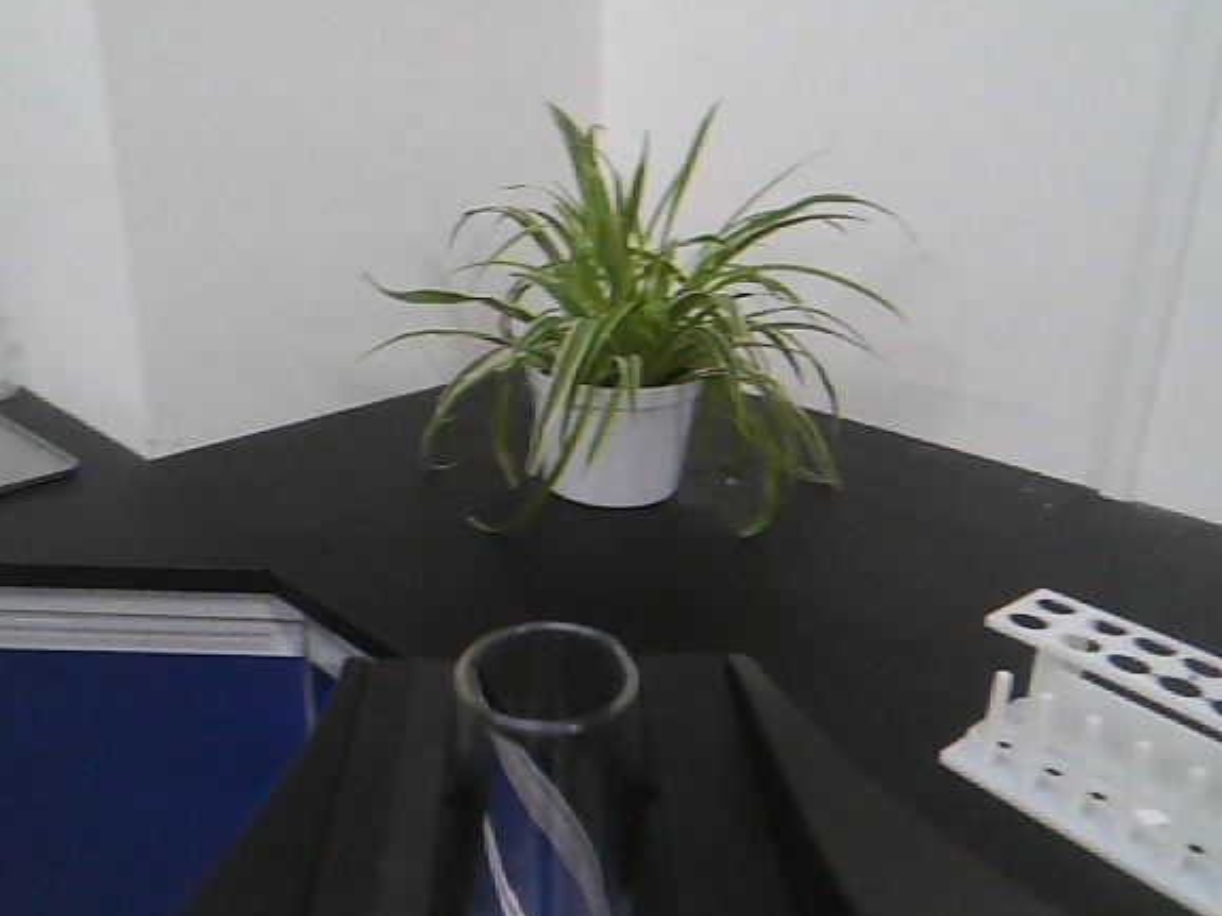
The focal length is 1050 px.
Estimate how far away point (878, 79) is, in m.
1.162
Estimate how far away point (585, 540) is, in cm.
95.9
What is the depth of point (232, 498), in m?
1.025
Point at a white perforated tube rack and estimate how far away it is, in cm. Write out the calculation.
Position in the image: (1106, 753)
Endpoints: (1067, 835), (1179, 642)
Size in the image = sqrt((1179 - 1067)**2 + (835 - 642)**2) = 223 px
Physical size ~ 13.3 cm
Depth = focal length * physical size / size in the image = 1050 * 13.3 / 223 = 62.6 cm
